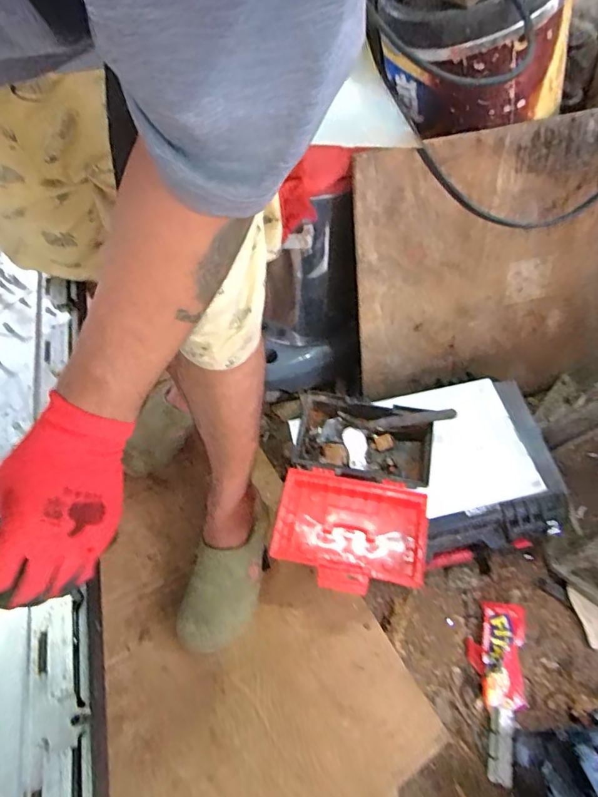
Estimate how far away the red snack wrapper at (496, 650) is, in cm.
72.1
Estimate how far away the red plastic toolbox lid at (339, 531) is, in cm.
65.1
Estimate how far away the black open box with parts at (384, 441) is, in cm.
72.5
